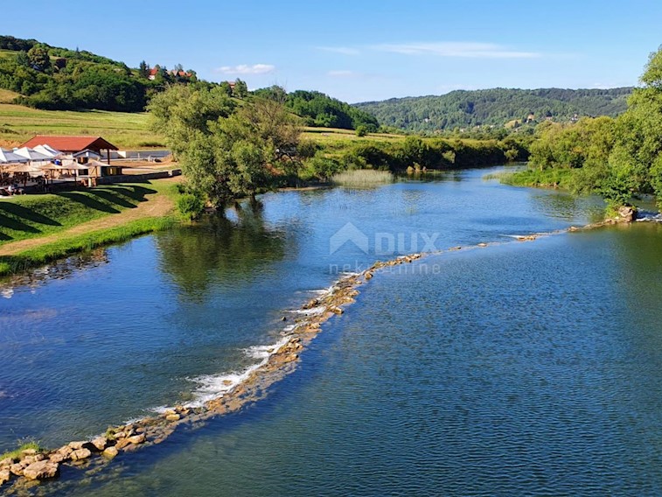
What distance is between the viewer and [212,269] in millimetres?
42510

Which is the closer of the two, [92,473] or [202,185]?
[92,473]

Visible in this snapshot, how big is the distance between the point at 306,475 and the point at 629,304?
77.2 feet

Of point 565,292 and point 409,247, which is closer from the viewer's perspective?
point 565,292

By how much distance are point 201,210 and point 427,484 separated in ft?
168

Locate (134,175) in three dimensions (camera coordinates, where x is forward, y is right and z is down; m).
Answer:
(75.44, -23.04, -8.62)

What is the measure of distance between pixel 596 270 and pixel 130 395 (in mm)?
31535

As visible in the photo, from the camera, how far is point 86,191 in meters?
62.7

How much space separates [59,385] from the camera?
955 inches

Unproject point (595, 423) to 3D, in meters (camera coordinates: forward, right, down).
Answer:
(20.44, 9.04, 5.99)

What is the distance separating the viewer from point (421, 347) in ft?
91.6

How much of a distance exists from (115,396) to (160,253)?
25.5 meters

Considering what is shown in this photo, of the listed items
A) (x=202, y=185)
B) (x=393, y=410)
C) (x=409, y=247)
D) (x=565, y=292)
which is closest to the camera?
(x=393, y=410)

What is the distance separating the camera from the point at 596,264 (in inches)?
1697

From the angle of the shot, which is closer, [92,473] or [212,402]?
[92,473]

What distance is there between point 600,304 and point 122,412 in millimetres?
25409

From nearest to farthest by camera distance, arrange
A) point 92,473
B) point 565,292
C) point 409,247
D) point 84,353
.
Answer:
point 92,473
point 84,353
point 565,292
point 409,247

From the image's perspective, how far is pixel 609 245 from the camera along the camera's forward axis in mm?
49808

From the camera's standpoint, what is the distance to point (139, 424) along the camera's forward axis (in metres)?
21.0

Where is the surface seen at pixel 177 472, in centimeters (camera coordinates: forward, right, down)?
(1827, -439, 645)

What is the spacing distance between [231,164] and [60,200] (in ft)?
53.5

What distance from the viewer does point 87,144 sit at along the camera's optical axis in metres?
79.8

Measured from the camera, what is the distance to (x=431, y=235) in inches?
2188
